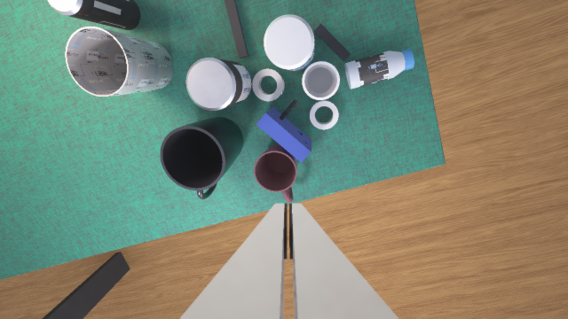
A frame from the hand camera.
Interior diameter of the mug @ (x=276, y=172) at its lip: 7 centimeters
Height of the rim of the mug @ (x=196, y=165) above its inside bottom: 12 centimeters
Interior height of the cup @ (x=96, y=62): 13 centimeters
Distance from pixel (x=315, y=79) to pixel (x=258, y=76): 10 centimeters
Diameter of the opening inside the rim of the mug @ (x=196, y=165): 9 centimeters
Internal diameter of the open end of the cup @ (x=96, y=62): 9 centimeters
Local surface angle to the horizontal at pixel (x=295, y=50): 0 degrees
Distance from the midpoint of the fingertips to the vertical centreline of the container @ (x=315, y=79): 7 centimeters
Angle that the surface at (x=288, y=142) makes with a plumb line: 90 degrees
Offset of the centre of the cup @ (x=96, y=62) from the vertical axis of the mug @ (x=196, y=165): 18 centimeters
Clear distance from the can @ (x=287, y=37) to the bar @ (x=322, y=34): 1 centimeter
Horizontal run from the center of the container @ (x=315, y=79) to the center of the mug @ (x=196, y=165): 22 centimeters
